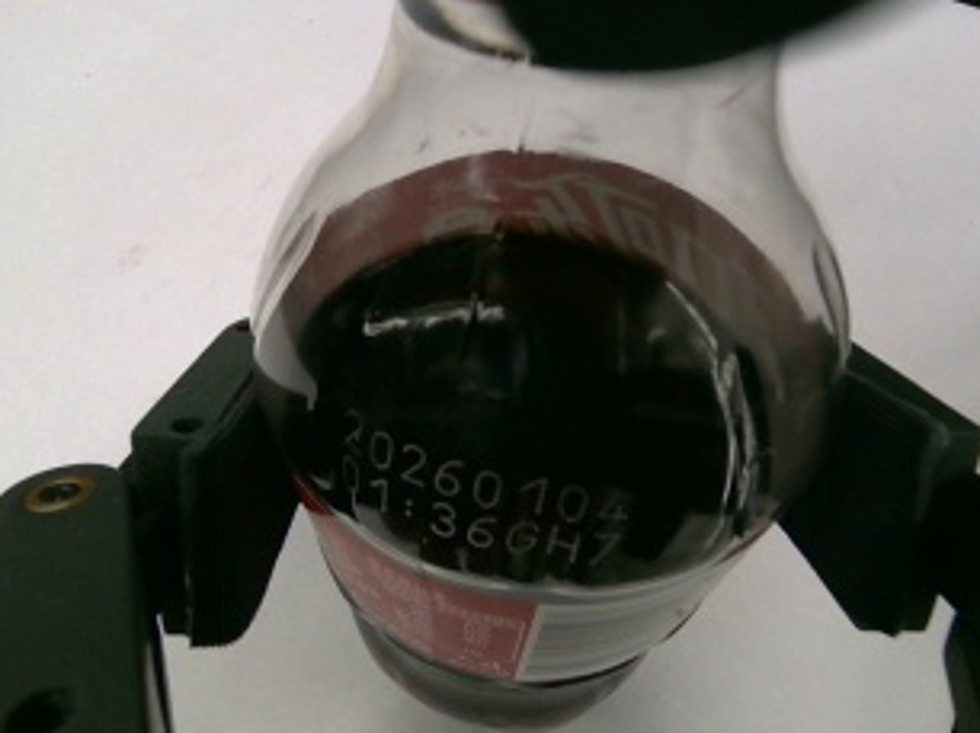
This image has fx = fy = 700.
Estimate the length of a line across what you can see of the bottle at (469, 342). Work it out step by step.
Physical size ≈ 6.9 cm
Opposite edges: (264, 282), (818, 444)
Size in pixels = √((818 − 264)² + (444 − 282)²) = 577 px
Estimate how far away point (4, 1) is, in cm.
34.3
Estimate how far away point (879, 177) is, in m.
0.29
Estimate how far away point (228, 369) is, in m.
0.09
